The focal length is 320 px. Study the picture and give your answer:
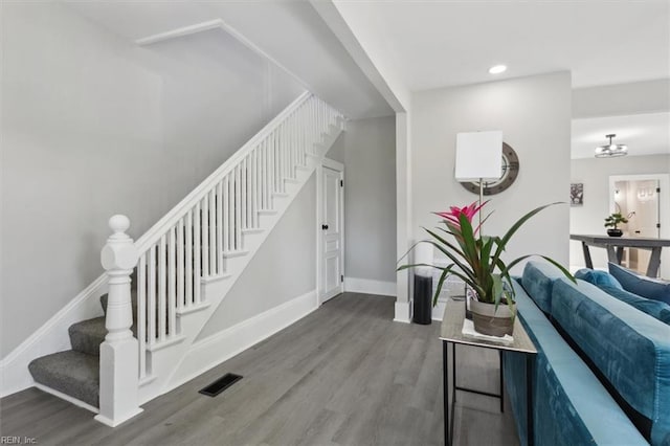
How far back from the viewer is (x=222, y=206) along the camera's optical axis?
2.90 meters

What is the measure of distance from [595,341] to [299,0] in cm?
246

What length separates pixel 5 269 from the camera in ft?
6.98

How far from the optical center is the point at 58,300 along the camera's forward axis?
7.84 ft

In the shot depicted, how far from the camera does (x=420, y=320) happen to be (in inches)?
144

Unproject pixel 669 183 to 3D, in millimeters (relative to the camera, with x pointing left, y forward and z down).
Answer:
(-7038, 6645, -826)

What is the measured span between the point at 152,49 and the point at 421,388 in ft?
12.3

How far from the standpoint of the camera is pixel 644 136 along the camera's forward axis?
215 inches

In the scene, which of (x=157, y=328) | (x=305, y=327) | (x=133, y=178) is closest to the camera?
(x=157, y=328)

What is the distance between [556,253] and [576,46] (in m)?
2.03

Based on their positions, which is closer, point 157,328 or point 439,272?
point 157,328

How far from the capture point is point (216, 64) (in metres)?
3.68

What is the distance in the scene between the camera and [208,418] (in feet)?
6.27

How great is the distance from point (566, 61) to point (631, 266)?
7067 mm

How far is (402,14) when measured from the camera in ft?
8.07

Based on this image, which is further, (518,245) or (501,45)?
(518,245)

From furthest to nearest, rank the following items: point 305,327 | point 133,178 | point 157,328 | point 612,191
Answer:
point 612,191
point 305,327
point 133,178
point 157,328

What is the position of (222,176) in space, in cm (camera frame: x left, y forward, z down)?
(93, 262, -39)

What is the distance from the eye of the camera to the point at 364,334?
3316mm

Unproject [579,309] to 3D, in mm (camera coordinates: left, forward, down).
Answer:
(-950, 1228, 336)

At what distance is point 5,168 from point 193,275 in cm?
140

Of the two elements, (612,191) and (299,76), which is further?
(612,191)

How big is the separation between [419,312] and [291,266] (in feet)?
5.19
